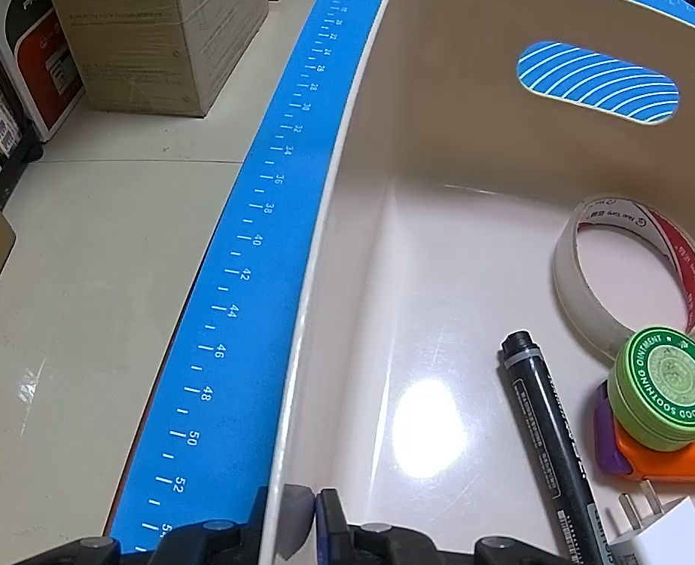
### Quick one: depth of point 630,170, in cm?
26

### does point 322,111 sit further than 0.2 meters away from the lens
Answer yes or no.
Yes.

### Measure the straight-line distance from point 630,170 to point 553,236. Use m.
0.06

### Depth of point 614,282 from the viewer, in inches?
10

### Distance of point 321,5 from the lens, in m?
0.38

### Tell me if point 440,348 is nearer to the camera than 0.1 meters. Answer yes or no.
No.

